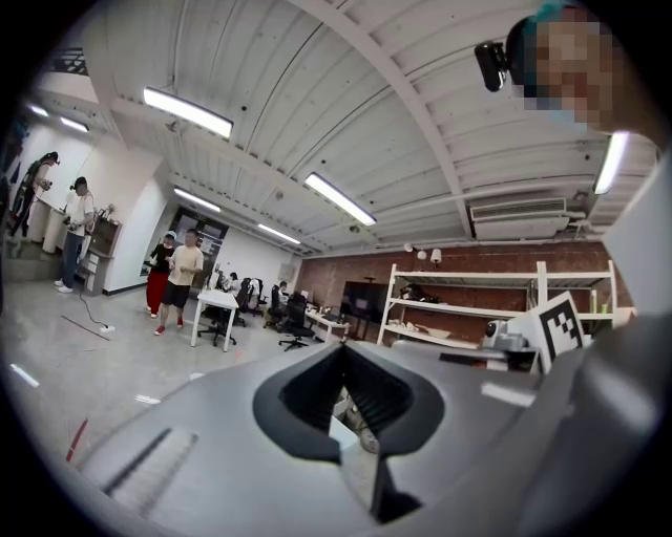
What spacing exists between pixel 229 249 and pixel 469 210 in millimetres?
6211

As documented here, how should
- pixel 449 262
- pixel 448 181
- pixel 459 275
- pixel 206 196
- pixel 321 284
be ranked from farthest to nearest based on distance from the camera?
pixel 321 284 > pixel 206 196 > pixel 449 262 > pixel 459 275 > pixel 448 181

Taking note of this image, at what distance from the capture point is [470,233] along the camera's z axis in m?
2.108

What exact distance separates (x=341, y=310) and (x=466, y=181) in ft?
10.381

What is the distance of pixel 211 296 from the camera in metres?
2.148

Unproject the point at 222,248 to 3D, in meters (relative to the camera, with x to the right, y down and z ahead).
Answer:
(-3.819, -0.651, 4.532)

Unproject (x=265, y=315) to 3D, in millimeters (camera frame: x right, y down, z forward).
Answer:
(-2396, 1574, 4840)

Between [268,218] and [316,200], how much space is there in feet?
6.786

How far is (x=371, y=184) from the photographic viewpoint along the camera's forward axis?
2.098m

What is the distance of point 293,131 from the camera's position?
1.469 m

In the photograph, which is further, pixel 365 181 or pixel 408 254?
pixel 408 254

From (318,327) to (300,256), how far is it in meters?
2.971

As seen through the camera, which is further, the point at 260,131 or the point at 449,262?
the point at 449,262

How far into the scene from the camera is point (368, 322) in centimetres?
294.2

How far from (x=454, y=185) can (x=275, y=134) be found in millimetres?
2201

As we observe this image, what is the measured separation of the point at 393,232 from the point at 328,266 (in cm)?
241.0

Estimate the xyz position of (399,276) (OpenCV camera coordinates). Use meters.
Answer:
(0.997, 0.141, 2.453)

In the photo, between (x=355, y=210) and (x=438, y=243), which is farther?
(x=438, y=243)

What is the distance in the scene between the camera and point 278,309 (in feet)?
13.291

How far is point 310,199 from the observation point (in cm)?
258.7

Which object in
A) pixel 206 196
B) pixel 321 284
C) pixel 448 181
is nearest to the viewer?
pixel 448 181

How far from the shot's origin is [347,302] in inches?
132.87

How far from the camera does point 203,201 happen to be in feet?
9.057
